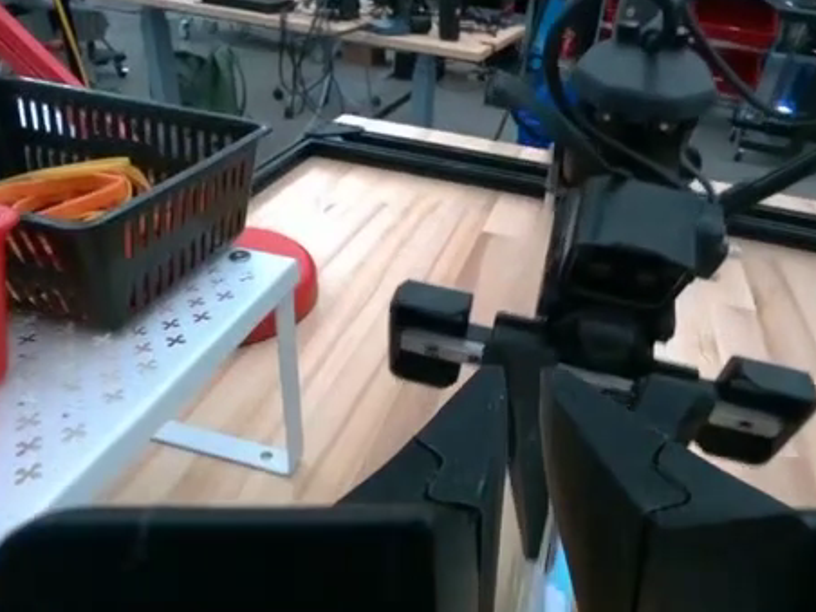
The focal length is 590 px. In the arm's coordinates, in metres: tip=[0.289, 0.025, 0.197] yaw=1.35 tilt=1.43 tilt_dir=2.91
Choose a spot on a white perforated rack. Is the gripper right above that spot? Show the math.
White perforated rack: at (31, 452)
Where the gripper would land: below the picture
Offset right in the picture: about -0.131 m
Offset up in the picture: about 0.037 m
Picture right, in the arm's axes = (cos(yaw), sin(yaw)) = (cos(1.35), sin(1.35)) = (0.219, 0.976)
Picture up, in the arm's axes = (-sin(yaw), cos(yaw)) = (-0.976, 0.219)
Move = offset right * picture right + offset up * picture up = -0.131 * (0.219, 0.976) + 0.037 * (-0.976, 0.219) = (-0.065, -0.120) m
Goal = tip + move = (0.289, 0.025) + (-0.065, -0.120) = (0.224, -0.095) m
Length of the move = sqrt((-0.065)^2 + (-0.120)^2) = 0.136 m
Lined up (within 0.02 m)? 0.136 >= 0.02, so no
